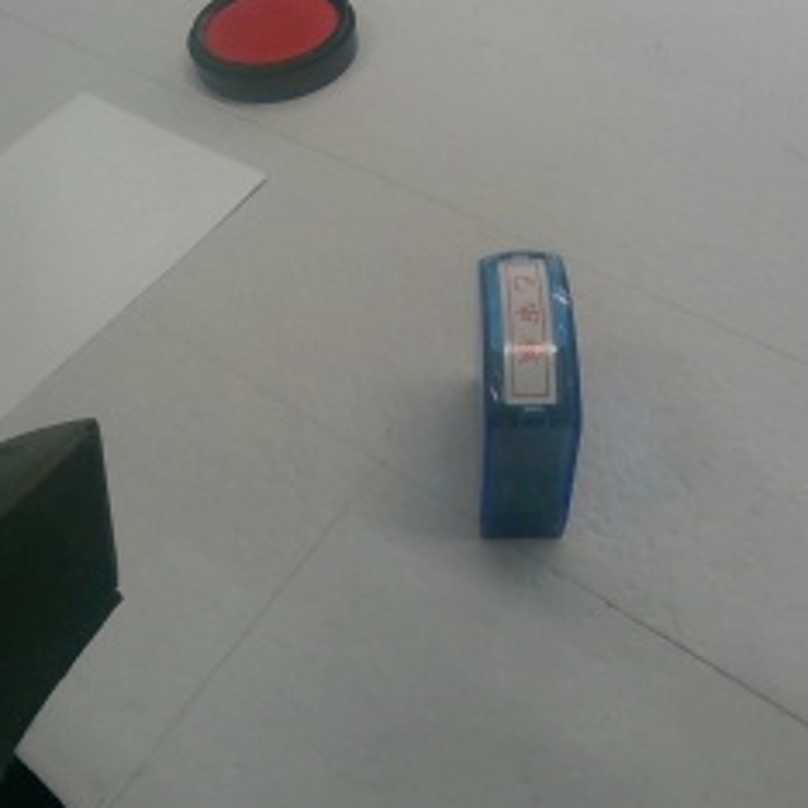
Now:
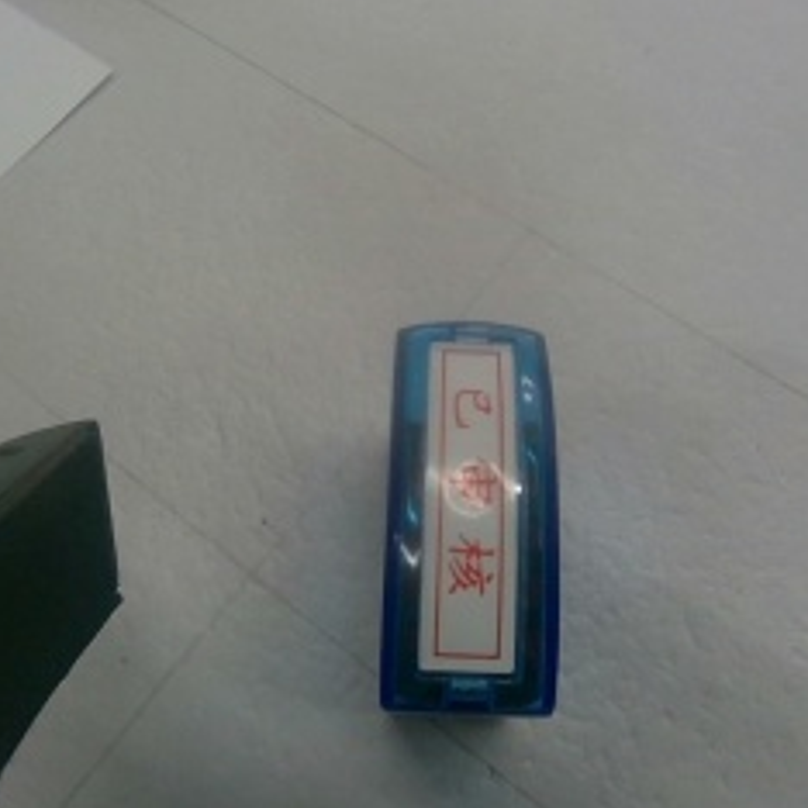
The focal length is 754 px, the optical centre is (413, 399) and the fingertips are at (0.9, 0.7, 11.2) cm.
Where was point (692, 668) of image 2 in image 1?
[686, 503]
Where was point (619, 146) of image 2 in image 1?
[610, 199]
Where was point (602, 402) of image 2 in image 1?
[610, 350]
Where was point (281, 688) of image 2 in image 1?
[408, 529]
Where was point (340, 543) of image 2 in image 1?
[440, 443]
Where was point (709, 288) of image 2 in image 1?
[679, 279]
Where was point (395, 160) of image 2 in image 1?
[458, 217]
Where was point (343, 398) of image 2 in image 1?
[436, 357]
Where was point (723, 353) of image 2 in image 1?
[690, 316]
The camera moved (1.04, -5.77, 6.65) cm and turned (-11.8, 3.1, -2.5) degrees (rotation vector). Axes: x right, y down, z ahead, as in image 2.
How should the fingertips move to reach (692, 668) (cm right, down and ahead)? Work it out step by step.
In image 1: (686, 503)
Lens distortion: small
With the camera's turn undone = (686, 503) rotated by (11.8, -3.1, 2.5) degrees = (637, 357)
Parallax in y = 357 − 668 = -311 px
Pixels from centre = 357 − 399 = -42 px
Depth = (focal length × move down − pixels from centre × move ahead) ÷ parallax = (754 × (-5.77) − (-42) × 6.65) ÷ (-311) = (-4350.58 − (-279.3)) ÷ (-311) = -4071.28 ÷ (-311) = 13.1 cm
Right of the camera = (x − centre x) × depth ÷ focal length = (692 − 413) × 13.1 ÷ 754 = 4.8 cm
Down from the camera = (y − centre y) × depth ÷ focal length = (668 − 399) × 13.1 ÷ 754 = 4.7 cm
From the fingertips = (right, down, depth) − fingertips = (4.8, 4.7, 13.1) − (0.9, 0.7, 11.2) = (3.9, 4.0, 1.9) cm
Would closing now pinch that exact spot? no
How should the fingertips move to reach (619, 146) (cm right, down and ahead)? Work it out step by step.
In image 1: (610, 199)
Lens distortion: small
With the camera's turn undone = (610, 199) rotated by (11.8, -3.1, 2.5) degrees = (593, 34)
Parallax in y = 34 − 146 = -112 px
Pixels from centre = 34 − 399 = -365 px
Depth = (focal length × move down − pixels from centre × move ahead) ÷ parallax = (754 × (-5.77) − (-365) × 6.65) ÷ (-112) = (-4350.58 − (-2427.25)) ÷ (-112) = -1923.33 ÷ (-112) = 17.2 cm
Right of the camera = (x − centre x) × depth ÷ focal length = (619 − 413) × 17.2 ÷ 754 = 4.7 cm
Down from the camera = (y − centre y) × depth ÷ focal length = (146 − 399) × 17.2 ÷ 754 = -5.8 cm
From the fingertips = (right, down, depth) − fingertips = (4.7, -5.8, 17.2) − (0.9, 0.7, 11.2) = (3.8, -6.5, 6.0) cm
Would closing now pinch that exact spot? no
